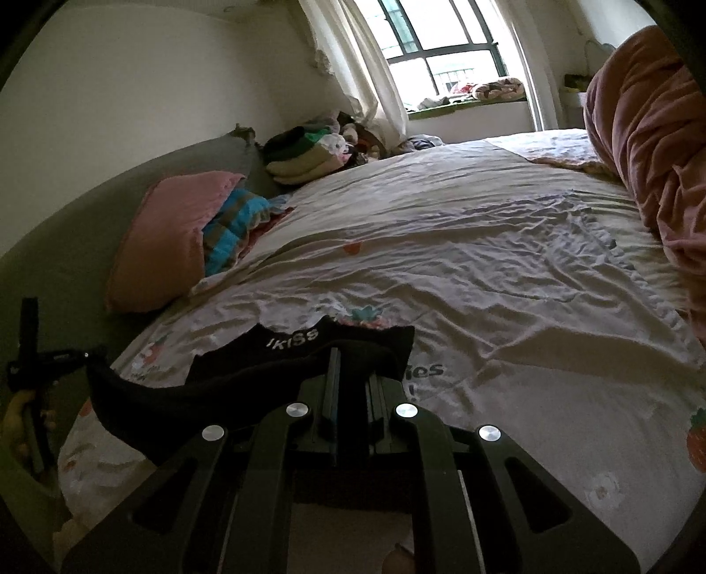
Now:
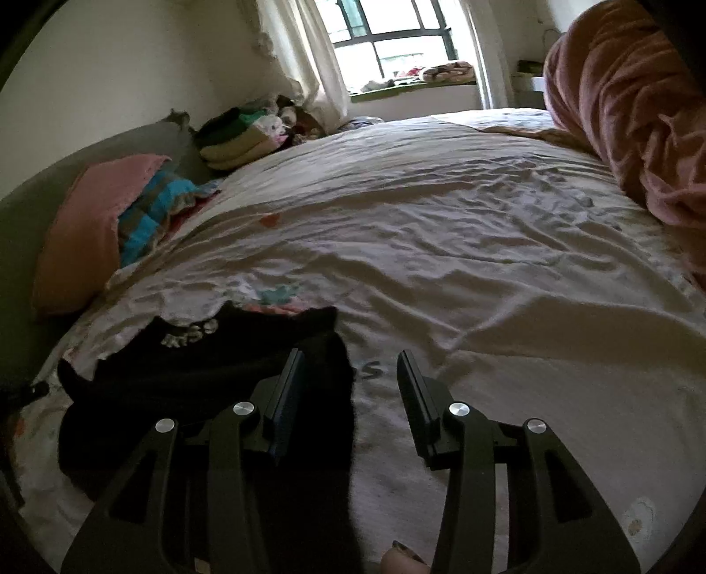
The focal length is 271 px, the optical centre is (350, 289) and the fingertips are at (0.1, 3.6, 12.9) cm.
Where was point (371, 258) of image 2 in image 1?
[438, 289]
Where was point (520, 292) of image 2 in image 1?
[538, 322]
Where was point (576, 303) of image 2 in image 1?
[575, 332]
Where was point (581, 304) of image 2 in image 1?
[579, 333]
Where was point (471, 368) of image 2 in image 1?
[499, 371]
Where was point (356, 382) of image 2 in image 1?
[423, 377]
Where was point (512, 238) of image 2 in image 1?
[542, 279]
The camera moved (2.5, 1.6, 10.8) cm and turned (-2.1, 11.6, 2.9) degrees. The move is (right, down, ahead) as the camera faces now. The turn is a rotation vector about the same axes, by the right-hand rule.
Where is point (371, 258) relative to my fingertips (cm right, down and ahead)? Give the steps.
Same point in image 1: (438, 289)
Lens distortion: too large to triangulate
Depth by eye ≈ 29.2 cm
Right of the camera = (x - centre x) * depth / focal length = (371 - 350) * 29.2 / 271 = 2.3 cm
Down from the camera = (y - centre y) * depth / focal length = (258 - 289) * 29.2 / 271 = -3.3 cm
From the fingertips = (right, down, depth) - fingertips = (2.3, -3.3, 29.2) - (0.1, 3.6, 12.9) = (2.2, -6.9, 16.3) cm
Between the fingers? no
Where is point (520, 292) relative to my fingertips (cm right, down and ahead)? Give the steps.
Same point in image 1: (538, 322)
Lens distortion: too large to triangulate
Depth by eye ≈ 18.6 cm
Right of the camera ≈ 13.5 cm
Down from the camera ≈ 0.2 cm
From the fingertips = (right, down, depth) - fingertips = (13.5, 0.2, 18.6) - (0.1, 3.6, 12.9) = (13.4, -3.4, 5.7) cm
Between the fingers? no
